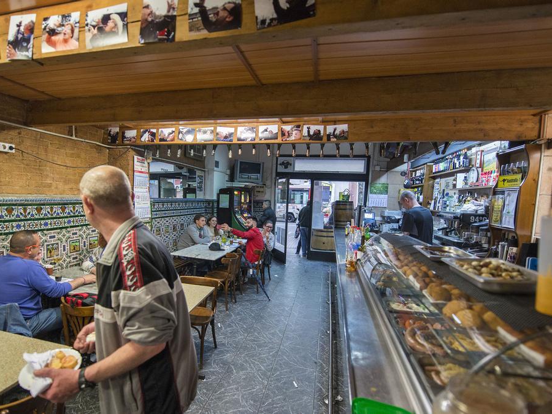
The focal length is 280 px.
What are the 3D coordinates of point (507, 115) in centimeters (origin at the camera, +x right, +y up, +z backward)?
(277, 112, -375)

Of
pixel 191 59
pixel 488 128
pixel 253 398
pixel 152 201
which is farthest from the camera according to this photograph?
pixel 152 201

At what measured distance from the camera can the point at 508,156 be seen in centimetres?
466

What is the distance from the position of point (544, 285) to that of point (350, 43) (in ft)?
5.61

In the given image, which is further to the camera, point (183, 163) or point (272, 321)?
point (183, 163)

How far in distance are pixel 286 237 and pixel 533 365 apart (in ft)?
24.6

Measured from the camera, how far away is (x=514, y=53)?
7.11 ft

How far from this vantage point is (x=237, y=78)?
264 cm

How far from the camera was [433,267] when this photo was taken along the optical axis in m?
2.00

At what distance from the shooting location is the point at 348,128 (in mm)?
4087

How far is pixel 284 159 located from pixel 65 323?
7560 mm

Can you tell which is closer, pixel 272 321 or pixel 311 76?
pixel 311 76

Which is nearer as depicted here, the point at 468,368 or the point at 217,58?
the point at 468,368

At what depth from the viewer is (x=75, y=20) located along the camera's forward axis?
164cm

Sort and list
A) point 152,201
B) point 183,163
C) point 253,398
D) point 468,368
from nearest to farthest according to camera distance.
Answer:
point 468,368
point 253,398
point 152,201
point 183,163

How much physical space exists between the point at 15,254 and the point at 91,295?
0.78 meters

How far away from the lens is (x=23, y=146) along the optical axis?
3.26 m

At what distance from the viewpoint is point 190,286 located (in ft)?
9.96

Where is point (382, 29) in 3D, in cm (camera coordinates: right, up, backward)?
(51, 86, -144)

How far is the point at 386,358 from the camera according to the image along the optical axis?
176 centimetres

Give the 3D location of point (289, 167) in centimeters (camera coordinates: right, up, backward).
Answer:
(37, 127, -908)

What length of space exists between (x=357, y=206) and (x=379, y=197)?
2336 millimetres

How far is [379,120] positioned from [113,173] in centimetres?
365
